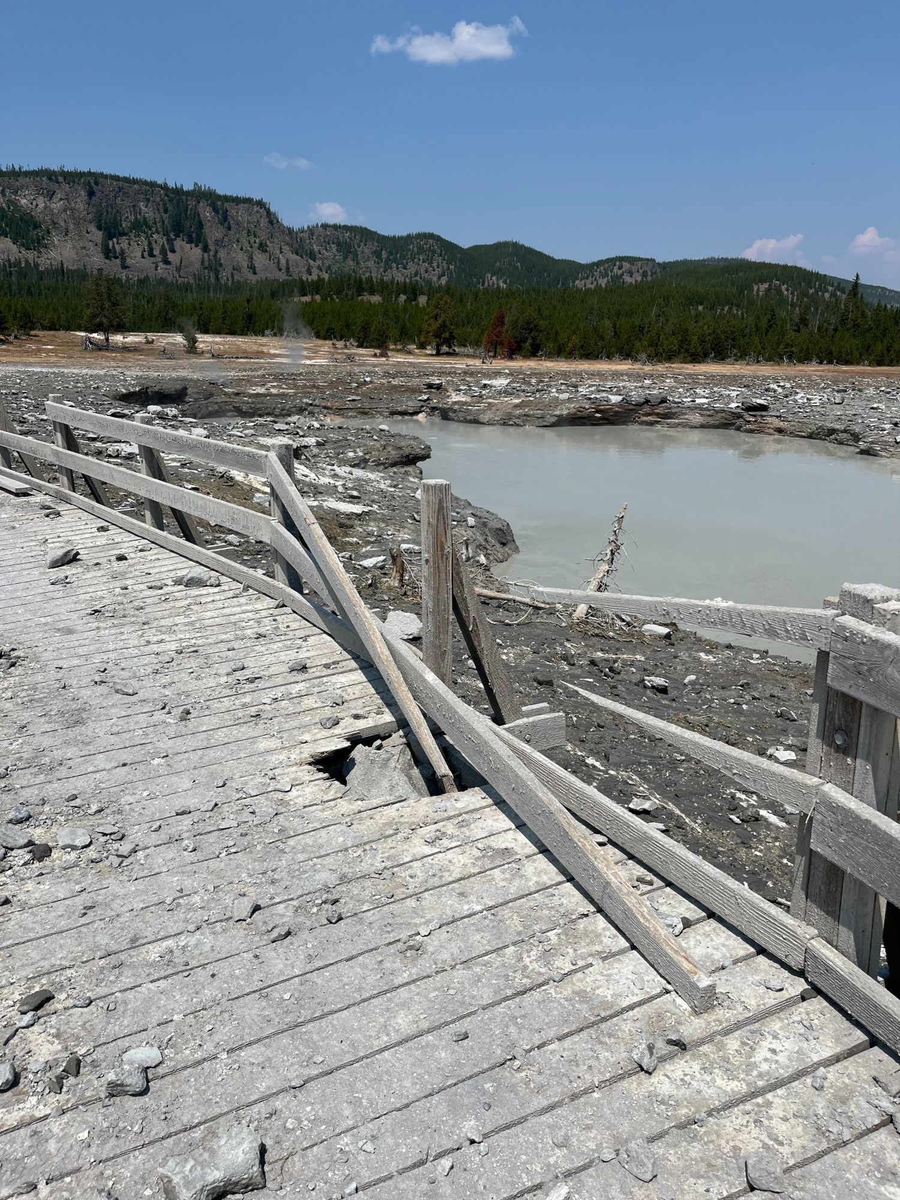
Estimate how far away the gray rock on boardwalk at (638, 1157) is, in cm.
203.1
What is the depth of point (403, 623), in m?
6.445
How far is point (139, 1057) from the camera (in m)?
2.330
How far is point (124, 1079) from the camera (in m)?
2.225
